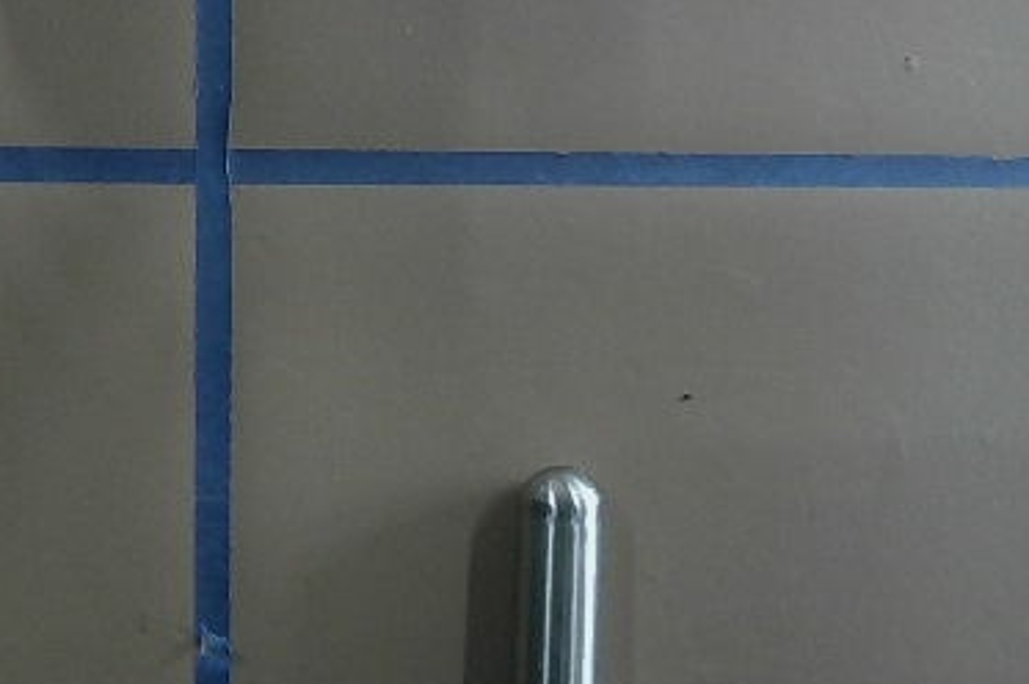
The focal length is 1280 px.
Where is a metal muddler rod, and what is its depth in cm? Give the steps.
Position in the image: (558, 514)
Endpoints: (520, 673), (594, 675)
Size in the image = sqrt((594 - 520)^2 + (675 - 673)^2) = 74 px
Actual size: about 2.1 cm
Depth = focal length * actual size / size in the image = 1280 * 2.1 / 74 = 36.3 cm
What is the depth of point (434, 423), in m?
0.366
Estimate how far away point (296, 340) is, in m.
0.361
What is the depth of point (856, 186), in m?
0.384
